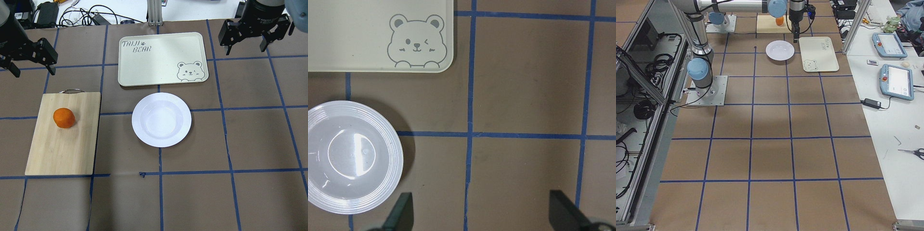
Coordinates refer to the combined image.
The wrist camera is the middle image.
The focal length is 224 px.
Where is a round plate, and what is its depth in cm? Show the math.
Location: (353, 156)
Opposite edges: (356, 102), (356, 213)
Size in the image = 213 - 102 = 111 px
Real size ≈ 22.4 cm
Distance from the camera = focal length * real size / size in the image = 224 * 22.4 / 111 = 45.2 cm
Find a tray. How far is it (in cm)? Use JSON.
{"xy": [356, 33], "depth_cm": 43.0}
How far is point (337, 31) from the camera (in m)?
0.428
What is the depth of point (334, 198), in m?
0.444
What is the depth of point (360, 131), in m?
0.444
